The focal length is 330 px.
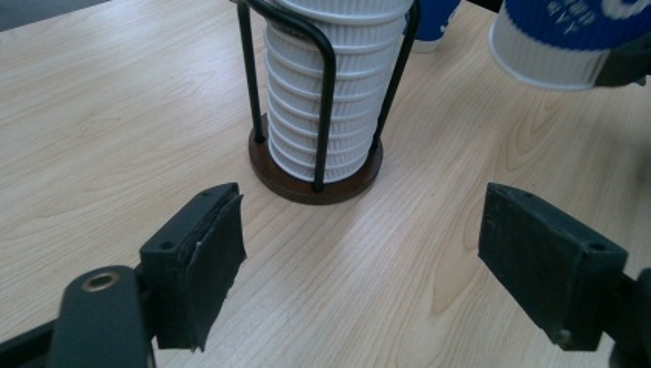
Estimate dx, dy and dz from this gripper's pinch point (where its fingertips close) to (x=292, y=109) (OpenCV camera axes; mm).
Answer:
(-29, -51, 82)

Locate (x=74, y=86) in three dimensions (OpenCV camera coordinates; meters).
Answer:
(-0.224, -0.087, 0.294)

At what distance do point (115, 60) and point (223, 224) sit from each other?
0.33m

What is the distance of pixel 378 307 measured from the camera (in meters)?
0.20

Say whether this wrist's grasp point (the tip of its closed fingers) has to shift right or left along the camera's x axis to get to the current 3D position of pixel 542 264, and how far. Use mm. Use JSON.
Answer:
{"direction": "right", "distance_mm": 37}

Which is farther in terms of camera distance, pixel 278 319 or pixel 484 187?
pixel 484 187

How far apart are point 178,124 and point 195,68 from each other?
82 millimetres

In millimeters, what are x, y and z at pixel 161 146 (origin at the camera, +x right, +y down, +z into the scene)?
(-130, -30, 263)

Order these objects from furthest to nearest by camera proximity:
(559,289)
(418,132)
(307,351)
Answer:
1. (418,132)
2. (307,351)
3. (559,289)

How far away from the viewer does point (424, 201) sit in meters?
0.26

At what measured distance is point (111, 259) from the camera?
0.670ft

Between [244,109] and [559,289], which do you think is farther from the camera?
[244,109]

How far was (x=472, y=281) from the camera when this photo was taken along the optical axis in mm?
221

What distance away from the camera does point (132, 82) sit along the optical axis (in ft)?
1.00

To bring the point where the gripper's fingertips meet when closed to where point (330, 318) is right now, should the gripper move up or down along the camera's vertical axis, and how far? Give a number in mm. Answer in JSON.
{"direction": "down", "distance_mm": 72}

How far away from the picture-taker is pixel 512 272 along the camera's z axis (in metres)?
0.08

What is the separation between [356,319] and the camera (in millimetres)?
199

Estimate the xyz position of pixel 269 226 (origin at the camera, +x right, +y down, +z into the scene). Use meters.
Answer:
(-0.039, 0.029, 0.231)

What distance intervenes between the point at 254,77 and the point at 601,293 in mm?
204

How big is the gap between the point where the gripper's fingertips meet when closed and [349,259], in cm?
11.7

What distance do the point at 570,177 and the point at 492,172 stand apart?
0.07 meters

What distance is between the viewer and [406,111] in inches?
12.71

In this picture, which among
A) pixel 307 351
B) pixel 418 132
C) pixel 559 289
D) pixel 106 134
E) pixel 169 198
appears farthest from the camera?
pixel 418 132

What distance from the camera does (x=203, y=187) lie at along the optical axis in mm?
244

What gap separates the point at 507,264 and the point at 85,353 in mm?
87

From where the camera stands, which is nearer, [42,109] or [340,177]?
[340,177]

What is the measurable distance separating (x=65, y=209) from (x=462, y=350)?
0.883ft
